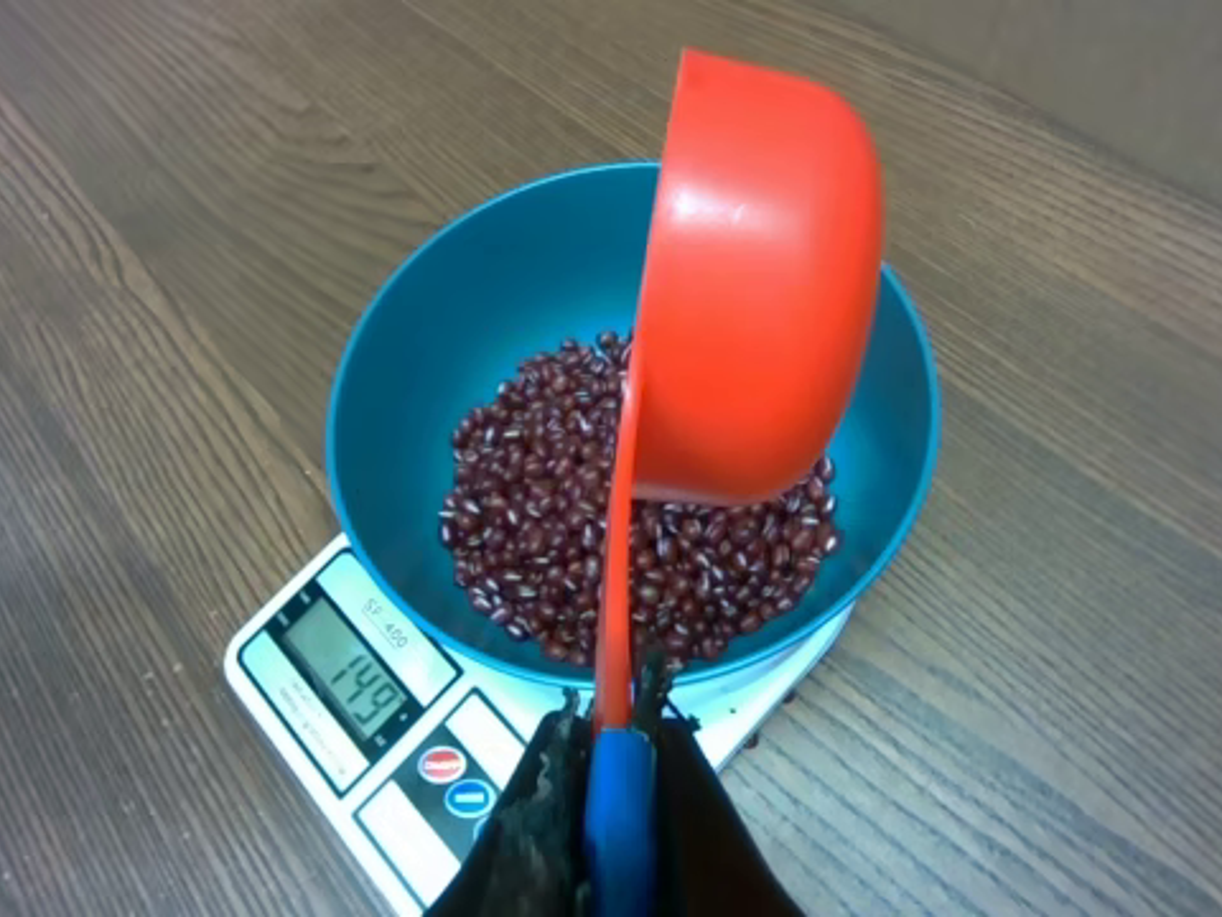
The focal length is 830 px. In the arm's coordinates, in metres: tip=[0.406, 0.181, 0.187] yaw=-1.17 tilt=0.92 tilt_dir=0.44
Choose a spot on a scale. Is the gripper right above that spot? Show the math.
Scale: pixel (395, 724)
Going straight down, the gripper lands at: (667, 848)
Error right in the picture ≈ -0.089 m
Error up in the picture ≈ 0.036 m
Picture right, in the arm's axes = (cos(yaw), sin(yaw)) = (cos(-1.17), sin(-1.17)) = (0.390, -0.921)
Picture up, in the arm's axes = (-sin(yaw), cos(yaw)) = (0.921, 0.390)
Move = error right × picture right + error up × picture up = -0.089 × (0.390, -0.921) + 0.036 × (0.921, 0.390) = (-0.002, 0.096) m
Target = tip + move = (0.406, 0.181) + (-0.002, 0.096) = (0.404, 0.277) m
Distance to move = √((-0.002)² + 0.096²) = 0.096 m
Lined up (within 0.02 m)? 0.096 ≥ 0.02, so no
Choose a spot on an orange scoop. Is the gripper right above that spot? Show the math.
Orange scoop: pixel (767, 212)
Going straight down, the gripper lands at: (667, 848)
Error right in the picture ≈ 0.016 m
Error up in the picture ≈ 0.062 m
Picture right, in the arm's axes = (cos(yaw), sin(yaw)) = (cos(-1.17), sin(-1.17)) = (0.390, -0.921)
Picture up, in the arm's axes = (-sin(yaw), cos(yaw)) = (0.921, 0.390)
Move = error right × picture right + error up × picture up = 0.016 × (0.390, -0.921) + 0.062 × (0.921, 0.390) = (0.063, 0.009) m
Target = tip + move = (0.406, 0.181) + (0.063, 0.009) = (0.469, 0.190) m
Distance to move = √(0.063² + 0.009²) = 0.064 m
Lined up (within 0.02 m)? 0.064 ≥ 0.02, so no
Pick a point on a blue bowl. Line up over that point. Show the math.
Blue bowl: pixel (520, 281)
Going straight down, the gripper lands at: (667, 848)
Error right in the picture ≈ -0.049 m
Error up in the picture ≈ 0.174 m
Picture right, in the arm's axes = (cos(yaw), sin(yaw)) = (cos(-1.17), sin(-1.17)) = (0.390, -0.921)
Picture up, in the arm's axes = (-sin(yaw), cos(yaw)) = (0.921, 0.390)
Move = error right × picture right + error up × picture up = -0.049 × (0.390, -0.921) + 0.174 × (0.921, 0.390) = (0.141, 0.113) m
Target = tip + move = (0.406, 0.181) + (0.141, 0.113) = (0.547, 0.294) m
Distance to move = √(0.141² + 0.113²) = 0.181 m
Lined up before moving (within 0.02 m)? 0.181 ≥ 0.02, so no
